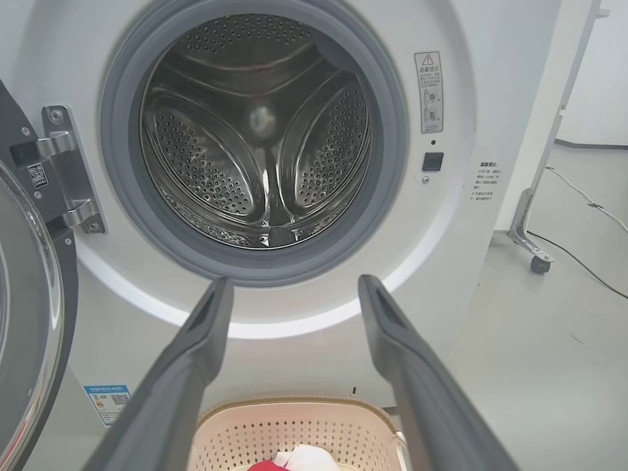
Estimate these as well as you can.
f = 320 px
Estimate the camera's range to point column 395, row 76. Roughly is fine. 0.32 m
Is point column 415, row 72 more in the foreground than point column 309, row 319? yes
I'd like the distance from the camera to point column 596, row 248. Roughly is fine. 1.19 m
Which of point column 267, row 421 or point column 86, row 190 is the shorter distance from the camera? point column 86, row 190
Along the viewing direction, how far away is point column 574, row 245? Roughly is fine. 1.20 m
